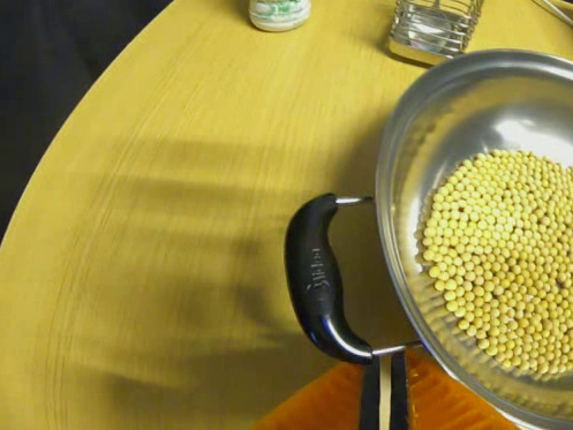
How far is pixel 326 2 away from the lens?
35.4 cm

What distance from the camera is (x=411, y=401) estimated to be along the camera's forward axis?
0.099m

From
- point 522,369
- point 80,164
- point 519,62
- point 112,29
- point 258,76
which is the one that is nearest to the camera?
point 522,369

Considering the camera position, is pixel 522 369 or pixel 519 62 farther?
pixel 519 62

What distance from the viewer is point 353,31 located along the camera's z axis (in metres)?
0.325

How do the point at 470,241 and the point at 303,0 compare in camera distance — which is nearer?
the point at 470,241

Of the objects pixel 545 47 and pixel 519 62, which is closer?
pixel 519 62

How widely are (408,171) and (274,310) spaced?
121 millimetres

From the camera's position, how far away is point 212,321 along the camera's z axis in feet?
0.657

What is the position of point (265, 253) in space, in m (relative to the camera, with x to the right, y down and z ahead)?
(-0.013, 0.026, 0.219)

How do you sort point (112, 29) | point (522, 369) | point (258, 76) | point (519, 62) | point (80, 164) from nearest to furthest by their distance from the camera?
point (522, 369), point (519, 62), point (80, 164), point (258, 76), point (112, 29)

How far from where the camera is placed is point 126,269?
0.706ft

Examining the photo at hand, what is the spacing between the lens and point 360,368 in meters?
0.123

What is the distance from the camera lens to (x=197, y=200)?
23.7 cm

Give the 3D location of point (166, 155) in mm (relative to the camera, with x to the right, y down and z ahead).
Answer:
(-88, -46, 254)

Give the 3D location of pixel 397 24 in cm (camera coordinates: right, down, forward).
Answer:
(9.1, -19.7, 28.3)

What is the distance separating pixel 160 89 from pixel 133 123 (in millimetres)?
44

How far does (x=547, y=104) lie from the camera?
22.0cm

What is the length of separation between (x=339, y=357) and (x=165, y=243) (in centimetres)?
14.0

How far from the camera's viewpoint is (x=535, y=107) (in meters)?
0.224

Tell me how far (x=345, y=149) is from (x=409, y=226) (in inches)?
3.17

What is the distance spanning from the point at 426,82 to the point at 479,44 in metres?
0.211

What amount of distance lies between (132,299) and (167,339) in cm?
3.5
